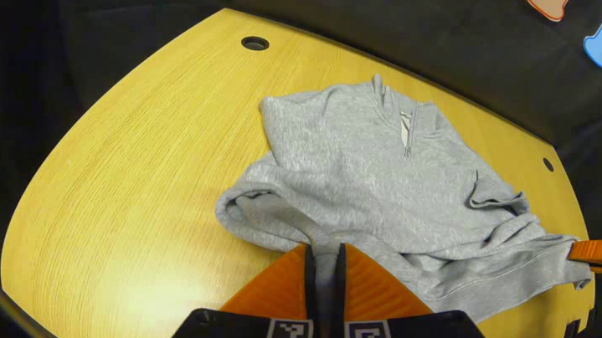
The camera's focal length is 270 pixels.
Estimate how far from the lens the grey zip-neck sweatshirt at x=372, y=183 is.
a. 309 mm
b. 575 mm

a

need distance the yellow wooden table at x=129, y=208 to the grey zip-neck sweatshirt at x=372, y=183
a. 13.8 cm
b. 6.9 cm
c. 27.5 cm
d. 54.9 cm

c

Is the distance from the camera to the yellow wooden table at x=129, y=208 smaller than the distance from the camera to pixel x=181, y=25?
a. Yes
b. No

a

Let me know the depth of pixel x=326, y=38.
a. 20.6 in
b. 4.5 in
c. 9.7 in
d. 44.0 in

a

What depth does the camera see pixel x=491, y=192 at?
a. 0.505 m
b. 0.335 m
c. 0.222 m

b

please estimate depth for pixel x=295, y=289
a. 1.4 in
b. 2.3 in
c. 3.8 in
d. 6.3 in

c

